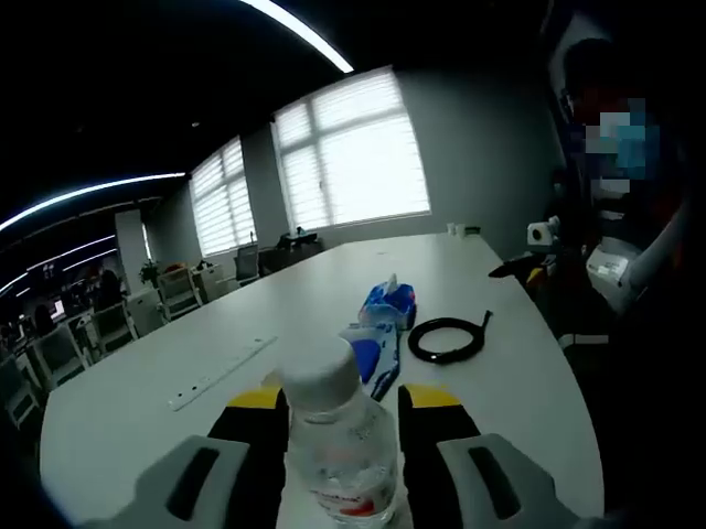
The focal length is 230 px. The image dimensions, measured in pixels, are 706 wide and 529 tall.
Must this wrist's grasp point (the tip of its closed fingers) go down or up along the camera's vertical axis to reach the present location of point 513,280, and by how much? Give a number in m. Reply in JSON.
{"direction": "up", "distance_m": 0.046}

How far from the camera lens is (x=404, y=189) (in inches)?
85.98

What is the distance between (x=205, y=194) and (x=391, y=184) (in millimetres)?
3293

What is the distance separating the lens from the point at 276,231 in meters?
2.919

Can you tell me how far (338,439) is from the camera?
3.59 inches

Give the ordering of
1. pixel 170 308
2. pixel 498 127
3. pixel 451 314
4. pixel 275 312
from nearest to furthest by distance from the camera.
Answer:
pixel 451 314 < pixel 275 312 < pixel 498 127 < pixel 170 308

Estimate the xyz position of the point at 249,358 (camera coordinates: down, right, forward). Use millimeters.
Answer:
(162, -199, 425)

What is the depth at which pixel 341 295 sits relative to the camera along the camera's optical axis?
2.322ft

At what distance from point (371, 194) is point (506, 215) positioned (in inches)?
55.69

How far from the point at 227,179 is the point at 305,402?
3.952m

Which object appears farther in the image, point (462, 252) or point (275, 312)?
point (462, 252)

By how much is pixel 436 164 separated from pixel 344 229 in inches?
47.92

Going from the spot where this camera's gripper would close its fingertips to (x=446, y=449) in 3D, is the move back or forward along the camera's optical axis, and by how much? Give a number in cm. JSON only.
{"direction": "back", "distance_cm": 7.2}

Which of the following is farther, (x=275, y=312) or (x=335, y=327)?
(x=275, y=312)

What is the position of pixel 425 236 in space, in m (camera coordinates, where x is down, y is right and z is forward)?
(-0.312, 0.563, 1.637)

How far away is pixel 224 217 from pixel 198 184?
44.94 inches

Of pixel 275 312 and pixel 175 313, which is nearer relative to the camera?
pixel 275 312

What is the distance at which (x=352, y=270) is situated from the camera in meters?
1.013

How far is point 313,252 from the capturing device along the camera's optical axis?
2.541 m

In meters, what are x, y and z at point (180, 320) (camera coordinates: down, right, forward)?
(0.167, -0.678, 0.757)

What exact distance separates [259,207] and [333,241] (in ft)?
3.957

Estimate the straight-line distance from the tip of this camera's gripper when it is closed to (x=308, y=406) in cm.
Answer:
3.8

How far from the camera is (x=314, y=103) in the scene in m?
2.237

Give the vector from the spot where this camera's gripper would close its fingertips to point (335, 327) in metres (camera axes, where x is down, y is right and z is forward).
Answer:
(0.057, -0.025, 0.383)

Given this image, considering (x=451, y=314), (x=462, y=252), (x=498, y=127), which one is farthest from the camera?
(x=498, y=127)

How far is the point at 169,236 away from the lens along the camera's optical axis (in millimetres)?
4090

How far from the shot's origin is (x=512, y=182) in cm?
168.2
